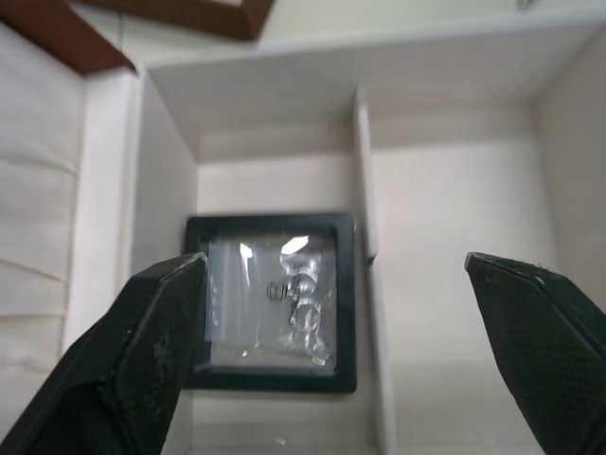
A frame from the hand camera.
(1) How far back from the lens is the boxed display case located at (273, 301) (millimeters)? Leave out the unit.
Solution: 152
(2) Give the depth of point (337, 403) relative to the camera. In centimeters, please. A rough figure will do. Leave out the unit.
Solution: 15
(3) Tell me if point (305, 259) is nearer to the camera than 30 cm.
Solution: yes
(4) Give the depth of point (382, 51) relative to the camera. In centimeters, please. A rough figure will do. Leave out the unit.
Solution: 13
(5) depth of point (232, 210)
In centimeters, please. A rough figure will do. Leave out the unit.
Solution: 17
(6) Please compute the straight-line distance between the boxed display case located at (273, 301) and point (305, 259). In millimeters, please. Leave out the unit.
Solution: 22
